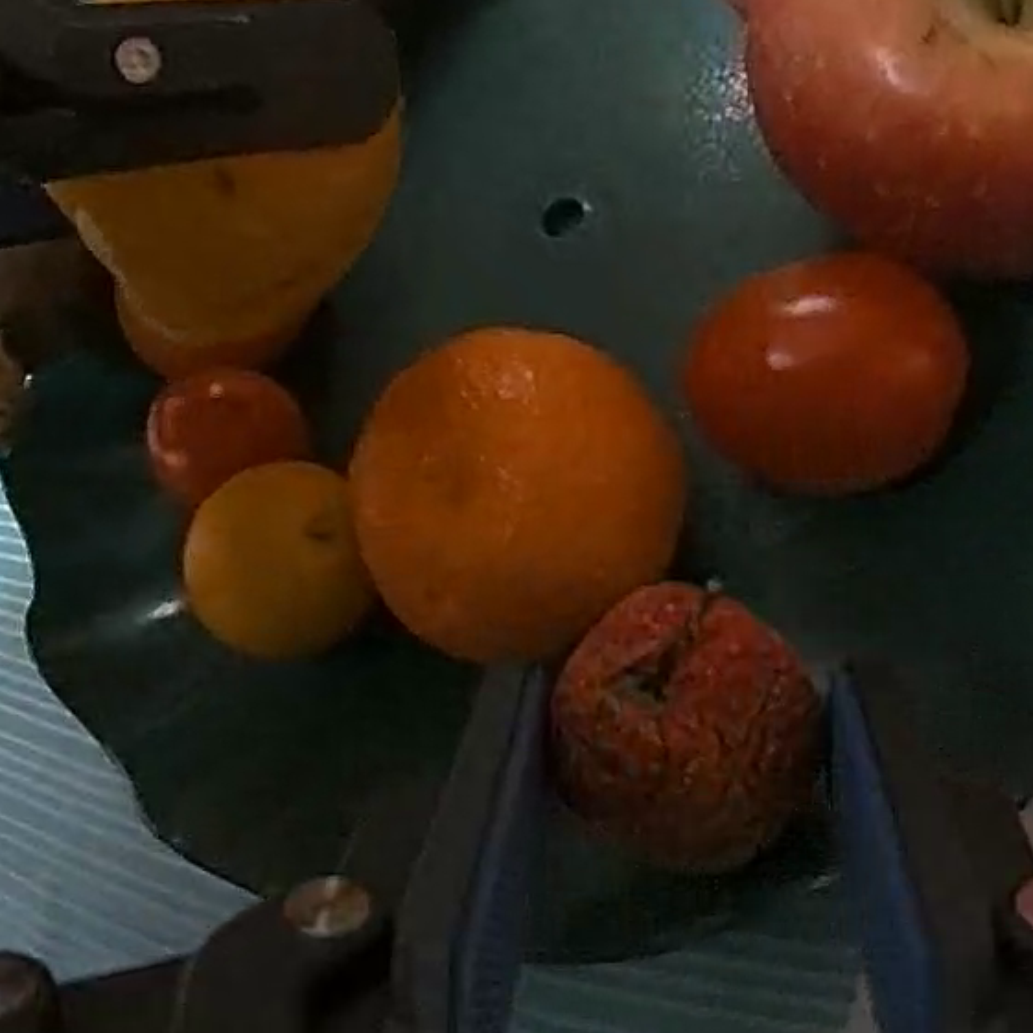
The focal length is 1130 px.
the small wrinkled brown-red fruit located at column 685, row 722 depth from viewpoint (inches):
4
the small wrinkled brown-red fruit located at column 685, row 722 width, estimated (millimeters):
29
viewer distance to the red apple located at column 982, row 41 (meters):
0.12
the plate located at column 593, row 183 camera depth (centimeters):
20
